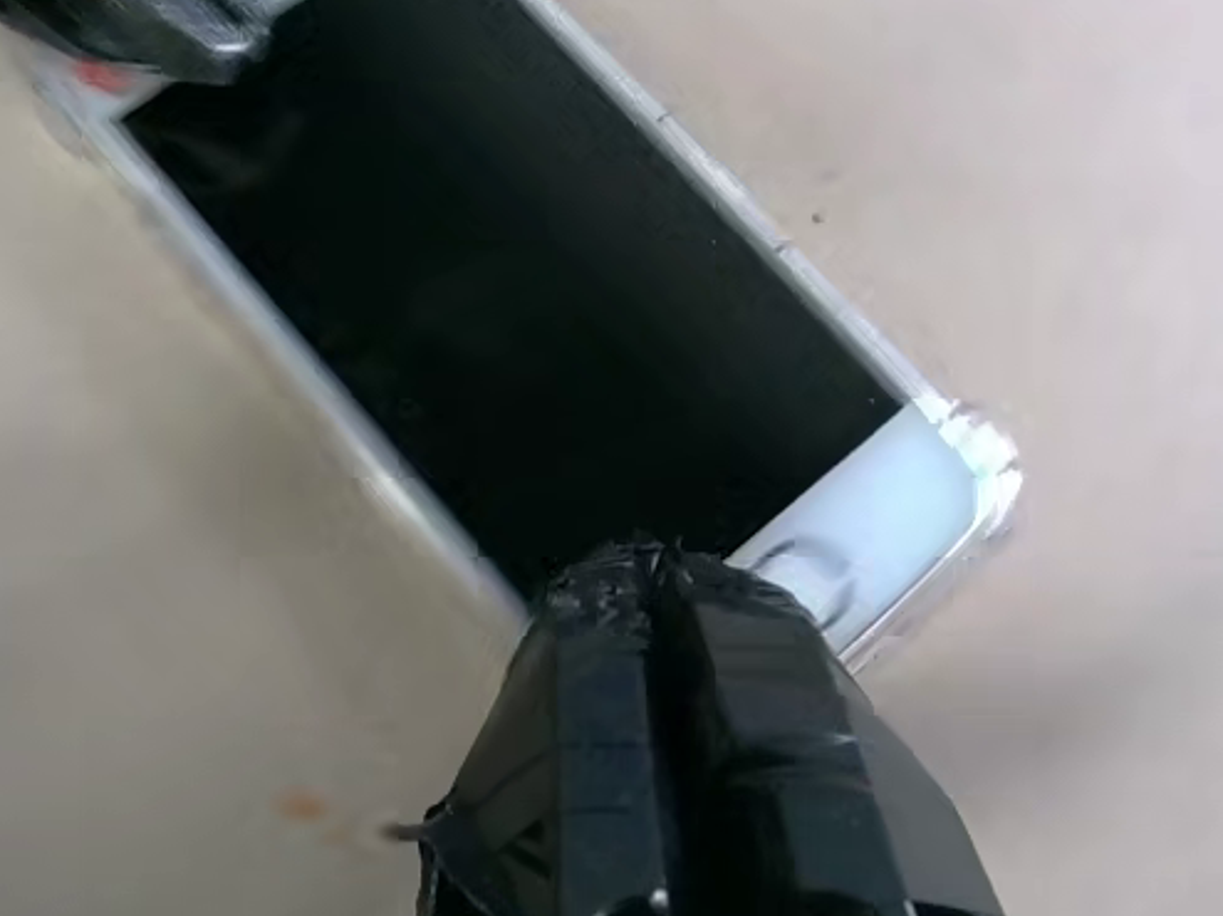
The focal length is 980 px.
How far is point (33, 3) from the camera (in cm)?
11.2
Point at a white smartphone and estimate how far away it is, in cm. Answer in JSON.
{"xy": [696, 394], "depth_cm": 11.2}
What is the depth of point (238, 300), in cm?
11.5
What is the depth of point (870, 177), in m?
0.123
